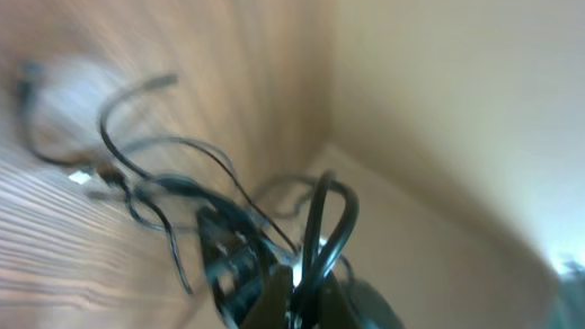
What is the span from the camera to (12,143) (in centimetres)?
31.5

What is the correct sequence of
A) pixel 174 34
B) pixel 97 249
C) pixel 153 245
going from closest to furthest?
pixel 174 34
pixel 97 249
pixel 153 245

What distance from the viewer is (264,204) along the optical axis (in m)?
0.973

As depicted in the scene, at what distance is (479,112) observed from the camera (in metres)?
0.654

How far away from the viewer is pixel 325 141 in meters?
1.122

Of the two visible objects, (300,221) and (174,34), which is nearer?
(174,34)

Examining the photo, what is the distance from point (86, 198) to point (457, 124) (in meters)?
0.652

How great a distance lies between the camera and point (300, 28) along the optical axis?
1.989 feet

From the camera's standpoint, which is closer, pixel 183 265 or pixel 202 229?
pixel 202 229

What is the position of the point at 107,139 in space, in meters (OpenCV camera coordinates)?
(-0.199, -0.028, 0.399)

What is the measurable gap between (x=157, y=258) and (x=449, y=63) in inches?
23.86

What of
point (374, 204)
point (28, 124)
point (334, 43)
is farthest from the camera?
point (374, 204)

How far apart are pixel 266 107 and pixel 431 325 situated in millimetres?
750

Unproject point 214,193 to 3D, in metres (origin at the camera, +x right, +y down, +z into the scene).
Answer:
(-0.145, 0.053, 0.691)

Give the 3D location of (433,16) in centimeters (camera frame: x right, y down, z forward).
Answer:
(21.8, -23.0, 55.0)

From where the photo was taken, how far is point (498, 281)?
100.6cm

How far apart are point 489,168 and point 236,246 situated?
641 mm

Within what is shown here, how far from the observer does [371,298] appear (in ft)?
1.043

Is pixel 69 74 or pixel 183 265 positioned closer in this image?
pixel 69 74

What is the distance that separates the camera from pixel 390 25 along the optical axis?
0.618 meters

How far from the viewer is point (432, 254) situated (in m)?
1.043

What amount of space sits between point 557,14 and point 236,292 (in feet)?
1.628

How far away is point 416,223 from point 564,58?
0.681 metres
